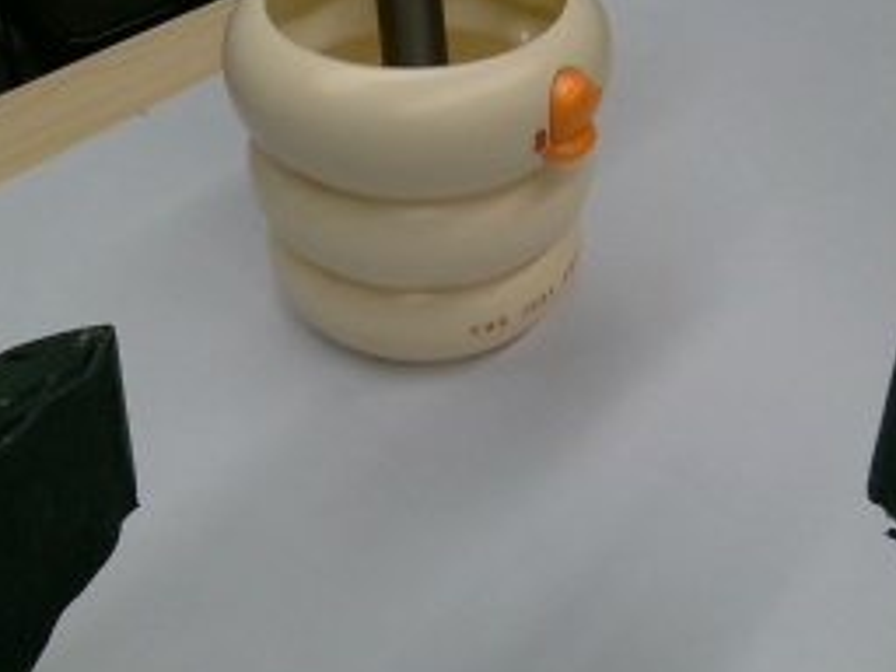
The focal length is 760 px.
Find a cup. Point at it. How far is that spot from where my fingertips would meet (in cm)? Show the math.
Where the fingertips would meet: pixel (513, 400), depth ≈ 11.4 cm
Cup: pixel (418, 166), depth ≈ 17.8 cm
Forward = object depth - fingertip depth = 17.8 - 11.4 = 6.4 cm
Right of the fingertips ≈ -1.7 cm
Down from the fingertips ≈ -5.0 cm
Distance = sqrt(forward^2 + right^2 + down^2) = sqrt(6.4^2 + (-1.7)^2 + (-5.0)^2) = 8.3 cm
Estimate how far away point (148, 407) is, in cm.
23.3
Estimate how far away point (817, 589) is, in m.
0.196
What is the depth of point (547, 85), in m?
0.176
